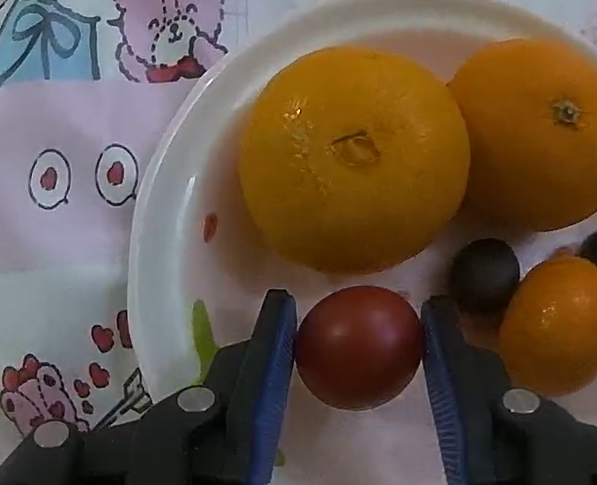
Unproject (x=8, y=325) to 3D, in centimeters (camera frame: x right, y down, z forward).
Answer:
(-8.9, 2.7, 12.9)

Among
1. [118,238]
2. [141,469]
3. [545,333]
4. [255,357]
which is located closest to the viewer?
[141,469]

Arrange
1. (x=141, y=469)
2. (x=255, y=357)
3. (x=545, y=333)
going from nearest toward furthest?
1. (x=141, y=469)
2. (x=255, y=357)
3. (x=545, y=333)

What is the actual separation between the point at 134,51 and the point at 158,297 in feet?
0.277

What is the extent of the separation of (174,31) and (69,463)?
5.46 inches

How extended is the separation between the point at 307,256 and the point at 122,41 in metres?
0.099

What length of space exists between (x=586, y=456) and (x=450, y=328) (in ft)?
0.149

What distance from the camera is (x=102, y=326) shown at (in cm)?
13.6

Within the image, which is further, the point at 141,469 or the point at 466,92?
the point at 466,92

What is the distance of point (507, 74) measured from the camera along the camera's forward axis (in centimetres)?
12.3

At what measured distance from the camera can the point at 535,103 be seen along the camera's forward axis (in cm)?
11.7

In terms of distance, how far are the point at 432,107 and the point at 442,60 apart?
5.8 cm

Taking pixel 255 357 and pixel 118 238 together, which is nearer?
pixel 255 357

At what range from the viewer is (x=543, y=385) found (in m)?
0.126

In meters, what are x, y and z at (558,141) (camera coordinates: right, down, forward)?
(0.070, -0.026, 0.116)

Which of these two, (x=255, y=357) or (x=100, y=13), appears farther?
(x=100, y=13)

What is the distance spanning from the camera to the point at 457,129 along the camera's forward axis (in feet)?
0.387

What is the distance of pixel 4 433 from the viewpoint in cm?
12.7

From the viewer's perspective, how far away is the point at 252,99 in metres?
0.144

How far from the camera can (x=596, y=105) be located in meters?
0.116

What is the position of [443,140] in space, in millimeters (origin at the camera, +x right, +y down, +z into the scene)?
(35, -25, 114)

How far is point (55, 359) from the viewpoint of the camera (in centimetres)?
13.2

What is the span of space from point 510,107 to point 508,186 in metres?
0.023
